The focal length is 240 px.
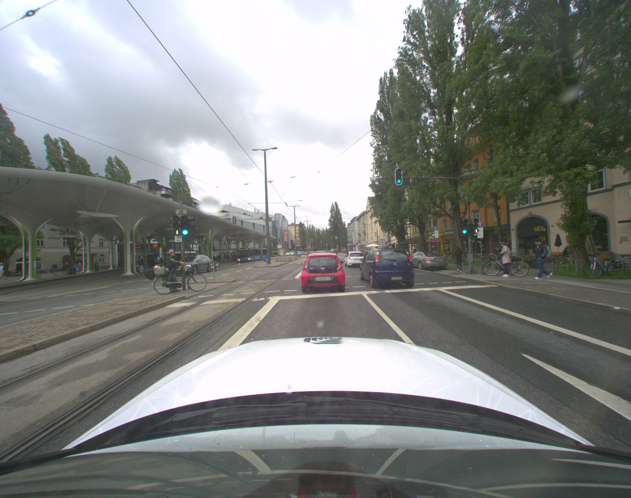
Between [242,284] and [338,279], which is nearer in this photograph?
[338,279]

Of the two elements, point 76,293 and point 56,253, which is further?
point 56,253

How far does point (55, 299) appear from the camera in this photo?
970 centimetres

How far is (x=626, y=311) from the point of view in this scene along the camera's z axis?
5523 millimetres

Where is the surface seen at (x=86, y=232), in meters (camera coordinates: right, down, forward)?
(-33.22, -2.19, 33.65)

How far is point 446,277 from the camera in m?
12.5

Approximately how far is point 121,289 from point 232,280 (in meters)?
5.65

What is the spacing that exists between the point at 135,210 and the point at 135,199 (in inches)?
133

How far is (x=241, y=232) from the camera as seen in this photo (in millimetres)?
49493

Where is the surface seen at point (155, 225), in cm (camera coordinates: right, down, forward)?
(-2268, -295, 3250)

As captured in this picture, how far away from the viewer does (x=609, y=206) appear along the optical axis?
16693 millimetres

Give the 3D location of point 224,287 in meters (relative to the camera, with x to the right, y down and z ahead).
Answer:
(-4.41, 1.81, 10.95)

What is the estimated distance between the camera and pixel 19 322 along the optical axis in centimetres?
584

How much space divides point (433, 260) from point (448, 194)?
7.43 metres

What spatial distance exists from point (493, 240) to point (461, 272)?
62.6 ft

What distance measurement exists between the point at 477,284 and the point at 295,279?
840 centimetres

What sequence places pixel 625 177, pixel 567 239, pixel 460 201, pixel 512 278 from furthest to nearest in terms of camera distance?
1. pixel 460 201
2. pixel 625 177
3. pixel 567 239
4. pixel 512 278

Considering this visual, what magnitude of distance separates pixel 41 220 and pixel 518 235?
4736cm

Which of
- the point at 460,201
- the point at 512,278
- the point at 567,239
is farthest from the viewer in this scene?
the point at 460,201

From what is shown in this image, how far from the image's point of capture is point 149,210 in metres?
22.4

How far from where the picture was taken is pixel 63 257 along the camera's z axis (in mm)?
47126

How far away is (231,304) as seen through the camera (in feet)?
22.7
